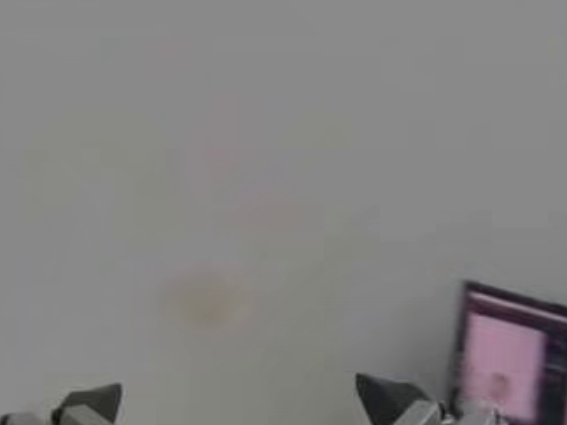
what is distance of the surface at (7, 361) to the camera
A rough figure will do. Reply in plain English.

The camera depth at the surface at (7, 361) is 59 cm.

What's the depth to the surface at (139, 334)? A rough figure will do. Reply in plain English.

Seen from the camera, the surface at (139, 334) lies at a depth of 64 cm.

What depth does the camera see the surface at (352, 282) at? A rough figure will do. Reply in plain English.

Along the camera's viewing axis, the surface at (352, 282) is 74 cm out.

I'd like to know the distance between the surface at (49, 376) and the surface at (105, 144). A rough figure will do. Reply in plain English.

In the real scene, the surface at (49, 376) and the surface at (105, 144) are separated by 27 cm, point to point.

